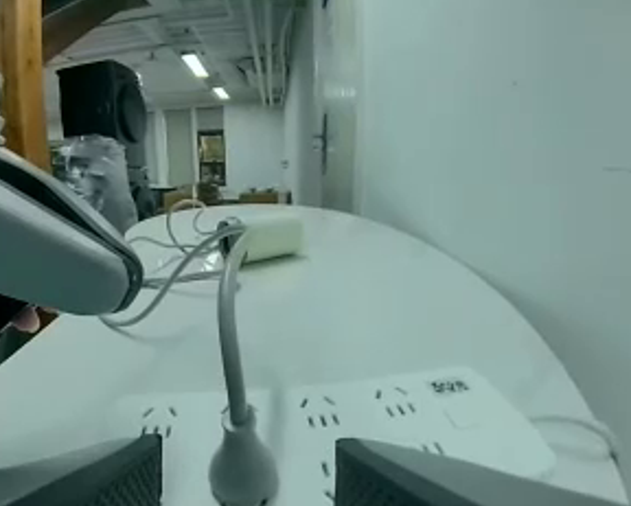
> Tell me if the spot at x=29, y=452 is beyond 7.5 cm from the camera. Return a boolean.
true
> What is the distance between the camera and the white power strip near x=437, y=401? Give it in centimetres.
17.3 cm
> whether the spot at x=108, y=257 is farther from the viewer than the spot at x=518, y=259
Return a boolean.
false
